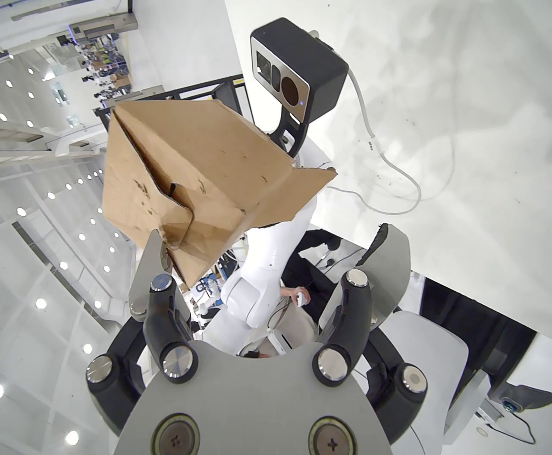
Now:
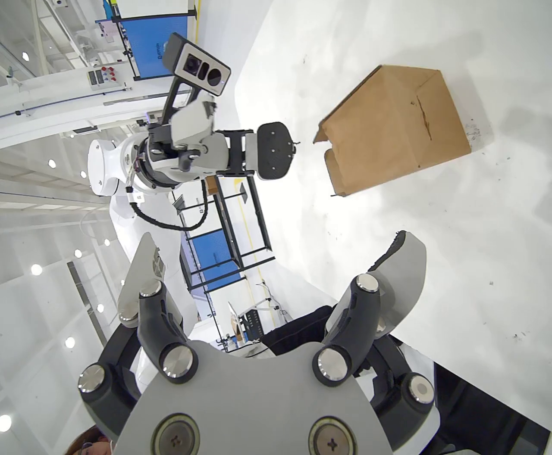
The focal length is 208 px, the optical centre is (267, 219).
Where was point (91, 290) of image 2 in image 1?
[47, 248]
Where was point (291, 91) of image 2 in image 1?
out of view
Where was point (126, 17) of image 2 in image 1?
out of view
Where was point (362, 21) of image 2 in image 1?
out of view
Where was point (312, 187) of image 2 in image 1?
[353, 119]
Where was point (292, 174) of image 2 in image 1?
hidden
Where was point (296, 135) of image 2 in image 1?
[335, 38]
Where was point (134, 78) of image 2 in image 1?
out of view
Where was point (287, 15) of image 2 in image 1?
out of view
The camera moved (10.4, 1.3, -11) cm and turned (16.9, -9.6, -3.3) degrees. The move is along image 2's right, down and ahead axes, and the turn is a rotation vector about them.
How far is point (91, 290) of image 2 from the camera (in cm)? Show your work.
Match in image 1: (47, 248)
Lens distortion: too large to triangulate
Depth ~ 371.7 cm
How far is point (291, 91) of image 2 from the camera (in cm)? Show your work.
Match in image 1: out of view, so can't triangulate
Depth ~ 40.1 cm
